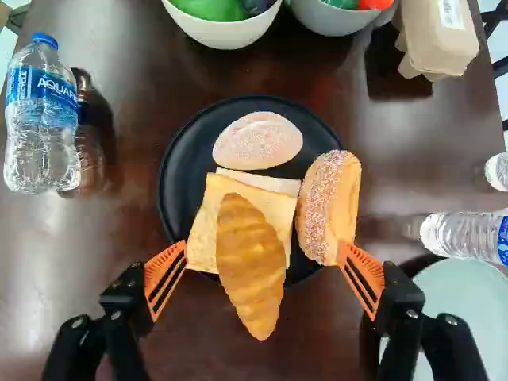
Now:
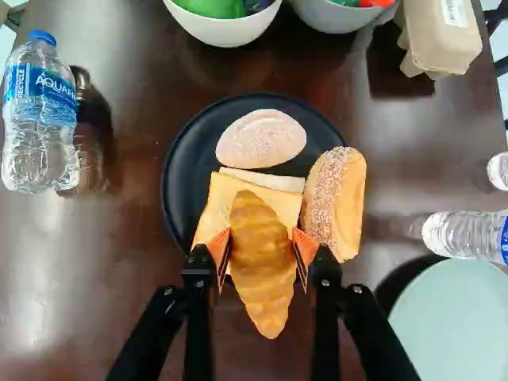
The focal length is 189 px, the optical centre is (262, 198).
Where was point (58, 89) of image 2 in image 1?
[60, 91]
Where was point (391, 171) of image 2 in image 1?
[389, 172]
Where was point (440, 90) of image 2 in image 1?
[438, 91]
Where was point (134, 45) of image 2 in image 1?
[135, 48]
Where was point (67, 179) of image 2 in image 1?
[69, 180]
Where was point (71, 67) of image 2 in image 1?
[72, 69]
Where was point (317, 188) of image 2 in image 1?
[311, 191]
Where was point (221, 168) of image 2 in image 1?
[218, 169]
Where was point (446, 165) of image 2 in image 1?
[444, 166]
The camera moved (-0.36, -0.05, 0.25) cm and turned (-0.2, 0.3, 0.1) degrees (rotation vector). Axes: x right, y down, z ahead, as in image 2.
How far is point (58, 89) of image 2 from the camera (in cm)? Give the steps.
Match in image 1: (60, 91)
Lens distortion: too large to triangulate
Depth by eye ≈ 20.3 cm
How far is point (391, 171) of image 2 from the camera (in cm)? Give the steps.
Match in image 1: (389, 172)
Lens distortion: small
Without the rotation = (389, 172) rotated by (0.2, -0.3, -0.1) degrees = (388, 171)
Shift in x = 388 - 391 = -3 px, too small to triangulate
Depth by eye ≈ 28.0 cm
